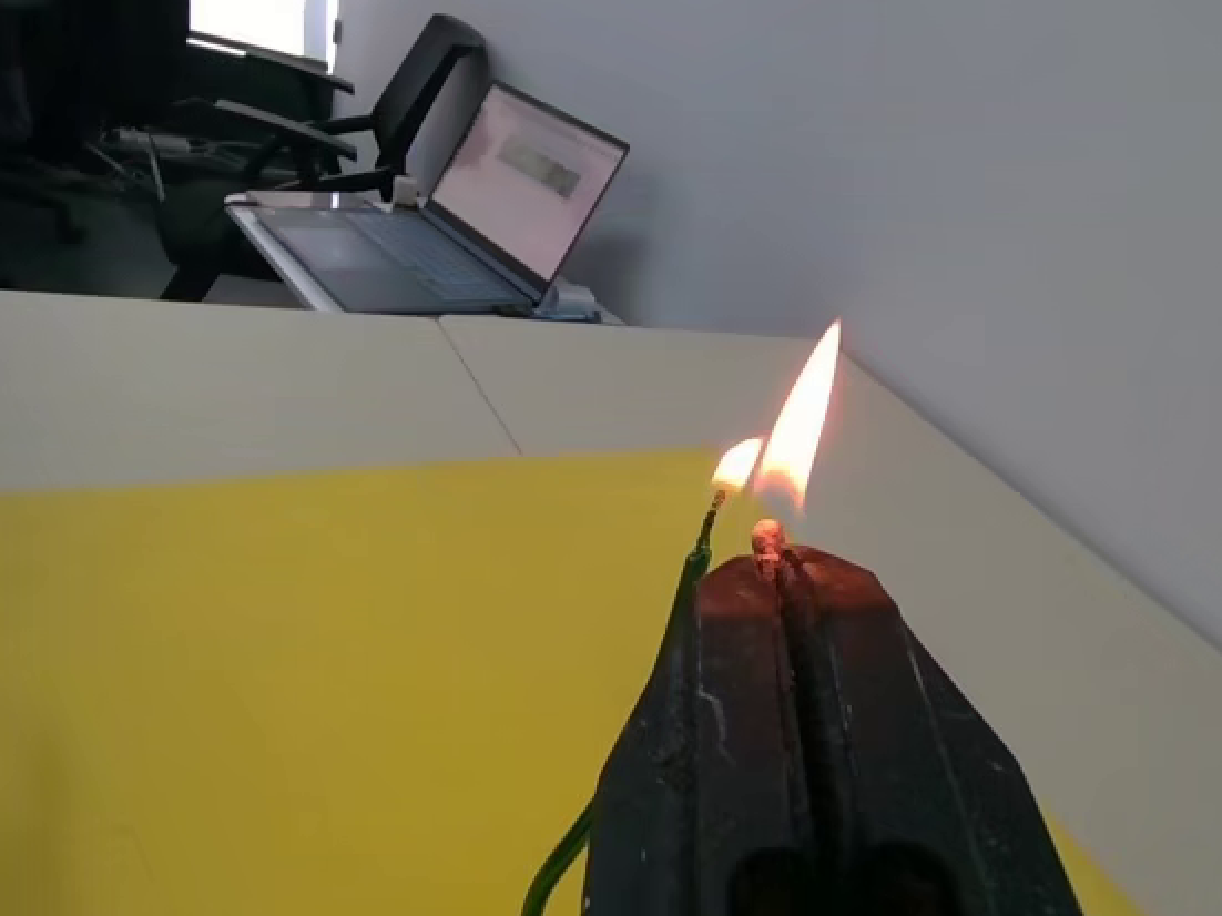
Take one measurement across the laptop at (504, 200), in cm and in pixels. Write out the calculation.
Real size ≈ 38.2 cm
Endpoints: (330, 294), (617, 140)
Size in pixels = √((617 - 330)² + (294 - 140)²) = 326 px
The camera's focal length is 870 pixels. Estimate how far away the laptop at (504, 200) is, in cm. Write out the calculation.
Depth = focal length × real size / size in pixels = 870 × 38.2 / 326 = 101.9 cm
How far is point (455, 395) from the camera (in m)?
0.524
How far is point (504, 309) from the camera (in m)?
1.002
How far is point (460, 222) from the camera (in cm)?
116.0
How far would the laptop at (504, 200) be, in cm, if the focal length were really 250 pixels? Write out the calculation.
Depth = focal length × real size / size in pixels = 250 × 38.2 / 326 = 29.3 cm
